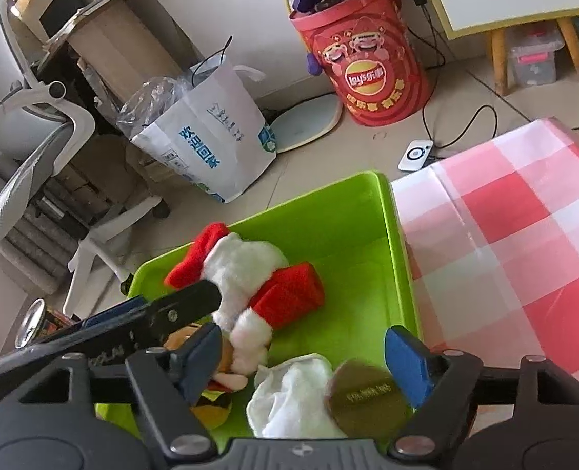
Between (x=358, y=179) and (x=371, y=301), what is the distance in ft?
0.291

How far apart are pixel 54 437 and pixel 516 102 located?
3.101 ft

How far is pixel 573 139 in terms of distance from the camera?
254 mm

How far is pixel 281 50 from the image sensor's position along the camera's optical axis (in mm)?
1105

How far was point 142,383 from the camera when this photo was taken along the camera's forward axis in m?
0.076

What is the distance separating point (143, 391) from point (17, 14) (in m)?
2.048

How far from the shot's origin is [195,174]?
1.076 metres

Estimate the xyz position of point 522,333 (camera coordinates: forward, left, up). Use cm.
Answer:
(19.4, -14.0, -5.9)

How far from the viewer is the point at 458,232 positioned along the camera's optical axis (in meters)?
0.267

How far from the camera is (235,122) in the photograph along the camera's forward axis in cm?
101.9

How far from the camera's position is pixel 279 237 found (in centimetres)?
31.1

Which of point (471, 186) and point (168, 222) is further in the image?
point (168, 222)

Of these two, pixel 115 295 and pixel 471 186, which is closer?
pixel 471 186

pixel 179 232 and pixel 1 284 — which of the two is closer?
pixel 179 232

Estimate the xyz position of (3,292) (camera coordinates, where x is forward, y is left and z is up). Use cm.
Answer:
(138.6, 131.9, -25.3)

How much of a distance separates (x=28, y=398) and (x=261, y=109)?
1.295 m

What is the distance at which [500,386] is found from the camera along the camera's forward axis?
7.7 cm
